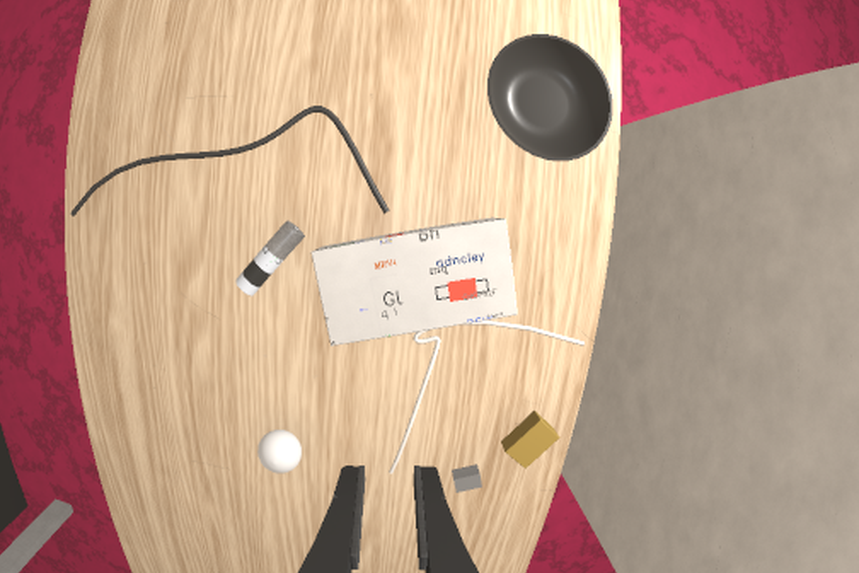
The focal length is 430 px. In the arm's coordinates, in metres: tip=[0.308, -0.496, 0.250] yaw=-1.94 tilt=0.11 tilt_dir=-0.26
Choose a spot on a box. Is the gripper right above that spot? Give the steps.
Box: pixel (416, 280)
Going straight down, the gripper lands at: (394, 289)
Offset right in the image ≈ 0.016 m
Offset up in the image ≈ 0.007 m
Image right, in the arm's axes = (cos(yaw), sin(yaw)) = (cos(-1.94), sin(-1.94)) = (-0.361, -0.933)
Image up, in the arm's axes = (-sin(yaw), cos(yaw)) = (0.933, -0.361)
Move = offset right × image right + offset up × image up = 0.016 × (-0.361, -0.933) + 0.007 × (0.933, -0.361) = (0.001, -0.017) m
Target = tip + move = (0.308, -0.496) + (0.001, -0.017) = (0.309, -0.513) m
Distance to move = √(0.001² + (-0.017)²) = 0.017 m
Lined up (within 0.02 m)? 0.017 < 0.02, so yes
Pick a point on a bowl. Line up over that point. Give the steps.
Bowl: pixel (549, 98)
Going straight down, the gripper lands at: (394, 289)
Offset right in the image ≈ 0.134 m
Offset up in the image ≈ 0.166 m
Image right, in the arm's axes = (cos(yaw), sin(yaw)) = (cos(-1.94), sin(-1.94)) = (-0.361, -0.933)
Image up, in the arm's axes = (-sin(yaw), cos(yaw)) = (0.933, -0.361)
Move = offset right × image right + offset up × image up = 0.134 × (-0.361, -0.933) + 0.166 × (0.933, -0.361) = (0.107, -0.185) m
Target = tip + move = (0.308, -0.496) + (0.107, -0.185) = (0.415, -0.681) m
Distance to move = √(0.107² + (-0.185)²) = 0.214 m
Lined up already (within 0.02 m)? 0.214 ≥ 0.02, so no
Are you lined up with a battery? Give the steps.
Battery: pixel (270, 258)
Going straight down, the gripper lands at: (394, 289)
Offset right in the image ≈ -0.104 m
Offset up in the image ≈ 0.021 m
Image right, in the arm's axes = (cos(yaw), sin(yaw)) = (cos(-1.94), sin(-1.94)) = (-0.361, -0.933)
Image up, in the arm's axes = (-sin(yaw), cos(yaw)) = (0.933, -0.361)
Move = offset right × image right + offset up × image up = -0.104 × (-0.361, -0.933) + 0.021 × (0.933, -0.361) = (0.057, 0.089) m
Target = tip + move = (0.308, -0.496) + (0.057, 0.089) = (0.365, -0.407) m
Distance to move = √(0.057² + 0.089²) = 0.106 m
Lined up (within 0.02 m)? 0.106 ≥ 0.02, so no
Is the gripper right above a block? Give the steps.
Block: pixel (529, 439)
Going straight down, the gripper lands at: (394, 289)
Offset right in the image ≈ 0.129 m
Offset up in the image ≈ -0.146 m
Image right, in the arm's axes = (cos(yaw), sin(yaw)) = (cos(-1.94), sin(-1.94)) = (-0.361, -0.933)
Image up, in the arm's axes = (-sin(yaw), cos(yaw)) = (0.933, -0.361)
Move = offset right × image right + offset up × image up = 0.129 × (-0.361, -0.933) + (-0.146) × (0.933, -0.361) = (-0.183, -0.068) m
Target = tip + move = (0.308, -0.496) + (-0.183, -0.068) = (0.125, -0.564) m
Distance to move = √((-0.183)² + (-0.068)²) = 0.195 m
Lined up (within 0.02 m)? 0.195 ≥ 0.02, so no
